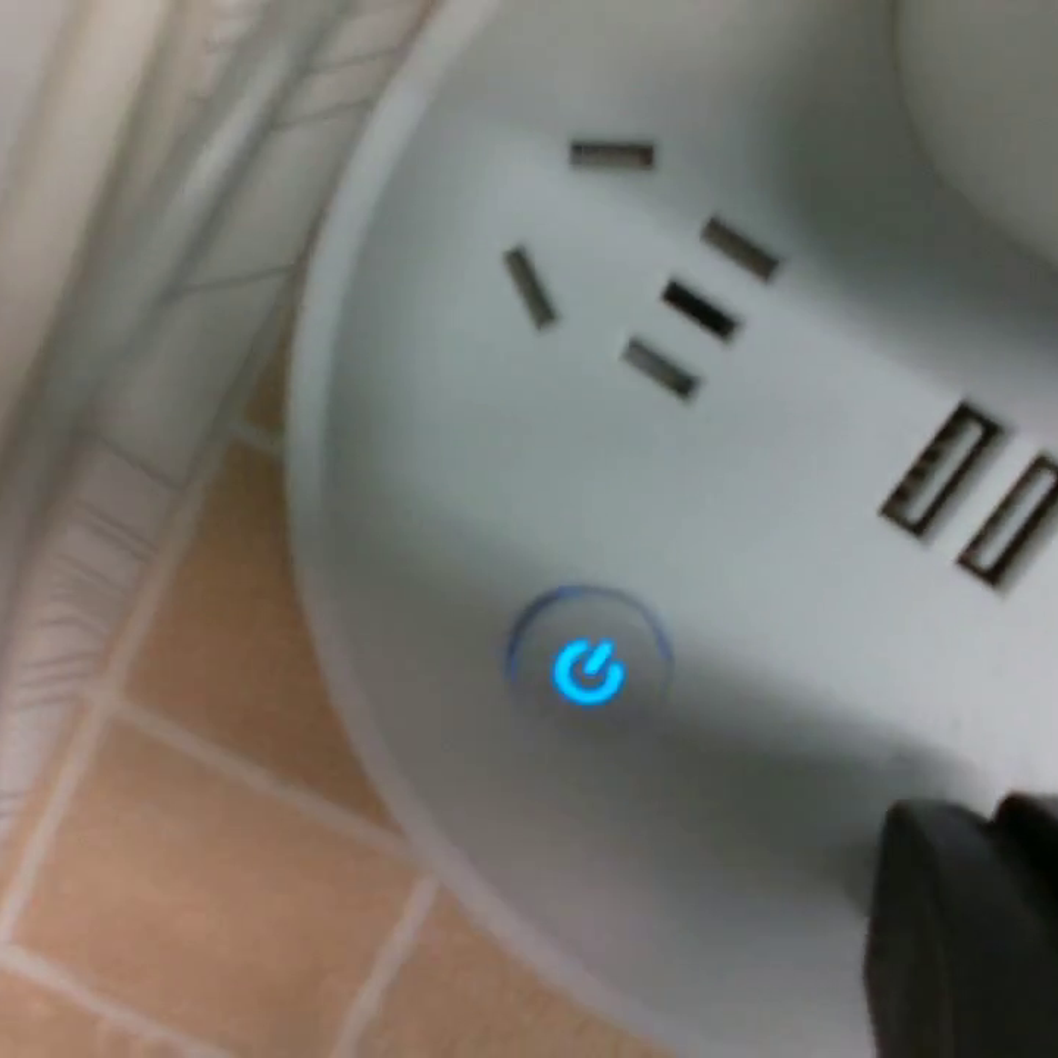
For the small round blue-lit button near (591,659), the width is 1.6 centimetres.
